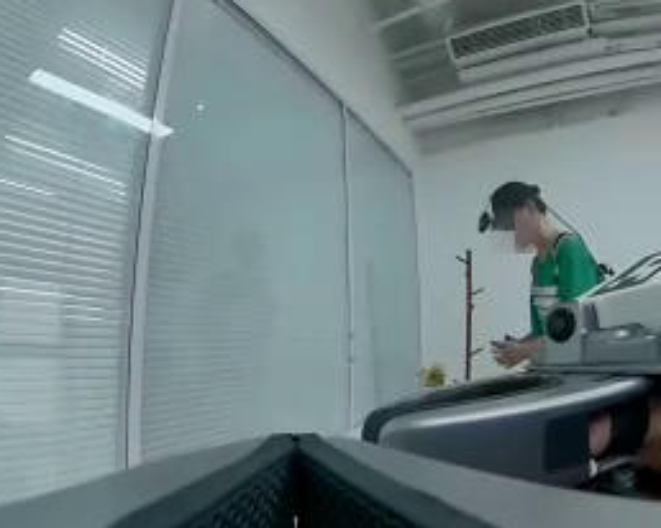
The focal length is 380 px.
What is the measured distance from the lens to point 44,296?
0.652m

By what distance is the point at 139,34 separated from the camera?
840 millimetres

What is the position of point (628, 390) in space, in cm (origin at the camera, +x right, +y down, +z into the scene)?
(11.5, 4.9, 12.9)

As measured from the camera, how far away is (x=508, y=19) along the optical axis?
6.868 feet

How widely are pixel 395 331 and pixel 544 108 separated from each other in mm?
1826

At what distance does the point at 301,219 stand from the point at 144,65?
76.1 cm

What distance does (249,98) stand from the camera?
3.954 ft

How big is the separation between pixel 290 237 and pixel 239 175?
314mm

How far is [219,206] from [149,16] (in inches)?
22.49

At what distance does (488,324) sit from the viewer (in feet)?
7.736

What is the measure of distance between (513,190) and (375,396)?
1.172 metres

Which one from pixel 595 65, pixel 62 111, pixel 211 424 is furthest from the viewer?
pixel 595 65

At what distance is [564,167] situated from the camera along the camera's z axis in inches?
90.80

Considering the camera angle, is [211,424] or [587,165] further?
[587,165]

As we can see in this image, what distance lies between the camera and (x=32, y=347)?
0.622 m

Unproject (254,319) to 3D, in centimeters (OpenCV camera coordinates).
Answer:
(-23.5, 17.4, 118.8)

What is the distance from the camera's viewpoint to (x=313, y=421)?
56.56 inches

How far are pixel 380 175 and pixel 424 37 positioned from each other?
1261 mm

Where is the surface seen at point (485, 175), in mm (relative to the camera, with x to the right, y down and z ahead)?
(1054, -589, 2515)

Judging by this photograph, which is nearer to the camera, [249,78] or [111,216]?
[111,216]

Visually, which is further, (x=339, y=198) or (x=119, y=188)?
(x=339, y=198)

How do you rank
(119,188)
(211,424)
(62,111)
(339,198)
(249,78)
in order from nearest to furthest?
(62,111) < (119,188) < (211,424) < (249,78) < (339,198)

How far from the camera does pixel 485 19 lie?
7.703ft
